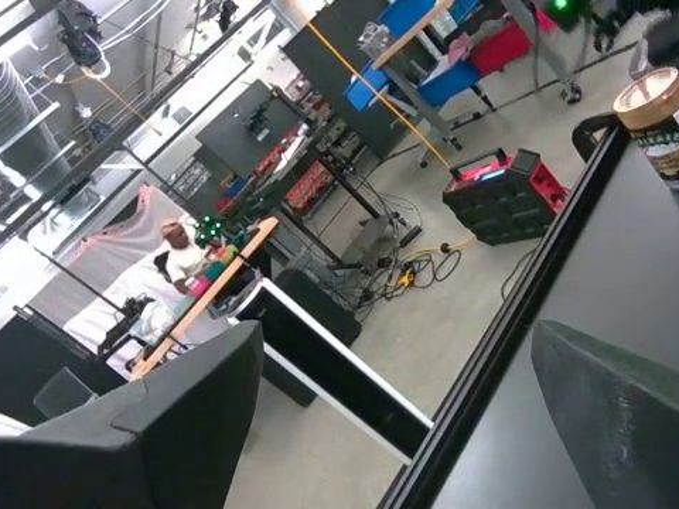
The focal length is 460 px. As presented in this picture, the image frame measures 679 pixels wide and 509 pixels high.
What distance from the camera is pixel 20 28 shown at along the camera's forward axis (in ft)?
7.98

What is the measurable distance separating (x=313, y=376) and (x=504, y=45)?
2627mm

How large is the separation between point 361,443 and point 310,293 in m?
0.95

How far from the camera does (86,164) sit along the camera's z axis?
3690mm

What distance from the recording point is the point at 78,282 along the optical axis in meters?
3.39

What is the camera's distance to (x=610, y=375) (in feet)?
0.25

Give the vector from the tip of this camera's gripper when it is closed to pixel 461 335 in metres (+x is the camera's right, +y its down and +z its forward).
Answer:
(0.538, 0.347, 1.934)

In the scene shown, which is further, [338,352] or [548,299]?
[338,352]

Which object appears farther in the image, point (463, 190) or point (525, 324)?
point (463, 190)

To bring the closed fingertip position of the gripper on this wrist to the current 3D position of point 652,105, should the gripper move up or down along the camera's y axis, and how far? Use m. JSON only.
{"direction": "up", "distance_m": 0.156}

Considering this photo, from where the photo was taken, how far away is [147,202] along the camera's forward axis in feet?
11.95

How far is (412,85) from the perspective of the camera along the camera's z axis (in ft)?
11.41

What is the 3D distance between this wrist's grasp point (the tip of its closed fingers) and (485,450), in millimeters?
368

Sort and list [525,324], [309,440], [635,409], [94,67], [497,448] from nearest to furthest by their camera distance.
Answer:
[635,409]
[497,448]
[525,324]
[309,440]
[94,67]

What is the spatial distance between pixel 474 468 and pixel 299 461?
2123mm

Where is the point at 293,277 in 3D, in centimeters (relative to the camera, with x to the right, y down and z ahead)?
(-26.5, 13.6, 268.2)

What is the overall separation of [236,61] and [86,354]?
115.82 inches

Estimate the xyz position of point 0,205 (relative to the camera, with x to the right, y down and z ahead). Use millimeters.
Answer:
(-2685, -386, 3714)

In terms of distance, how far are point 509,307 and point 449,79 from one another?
319.6 cm

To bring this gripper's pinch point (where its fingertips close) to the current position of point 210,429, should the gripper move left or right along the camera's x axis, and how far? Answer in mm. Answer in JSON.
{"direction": "left", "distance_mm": 36}

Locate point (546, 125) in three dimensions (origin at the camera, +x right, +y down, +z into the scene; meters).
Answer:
(1.322, -0.826, 2.868)

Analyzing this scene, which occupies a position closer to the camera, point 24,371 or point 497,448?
point 497,448

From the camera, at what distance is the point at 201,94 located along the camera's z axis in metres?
4.23

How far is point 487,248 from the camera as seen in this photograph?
94.60 inches

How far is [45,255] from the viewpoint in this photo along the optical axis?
3.52m

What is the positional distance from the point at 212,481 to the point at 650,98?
48.1cm

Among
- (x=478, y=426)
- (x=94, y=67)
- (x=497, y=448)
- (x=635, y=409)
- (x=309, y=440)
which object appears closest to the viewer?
(x=635, y=409)
